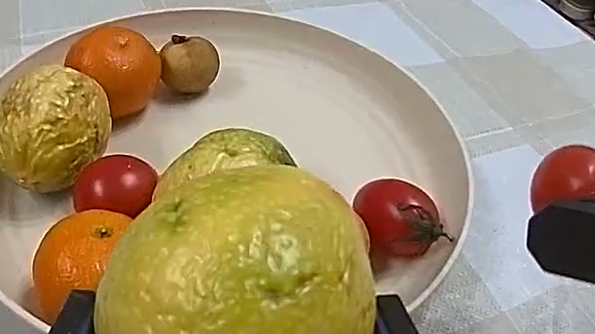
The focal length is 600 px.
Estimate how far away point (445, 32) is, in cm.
39.6
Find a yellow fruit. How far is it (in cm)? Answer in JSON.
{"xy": [52, 113], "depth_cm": 22.8}
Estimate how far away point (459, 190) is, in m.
0.236
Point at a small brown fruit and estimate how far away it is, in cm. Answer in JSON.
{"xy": [192, 65], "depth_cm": 30.0}
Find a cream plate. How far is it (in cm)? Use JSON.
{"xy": [354, 117], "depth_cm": 30.3}
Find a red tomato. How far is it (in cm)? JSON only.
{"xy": [116, 183], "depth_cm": 22.0}
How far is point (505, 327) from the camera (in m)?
0.215
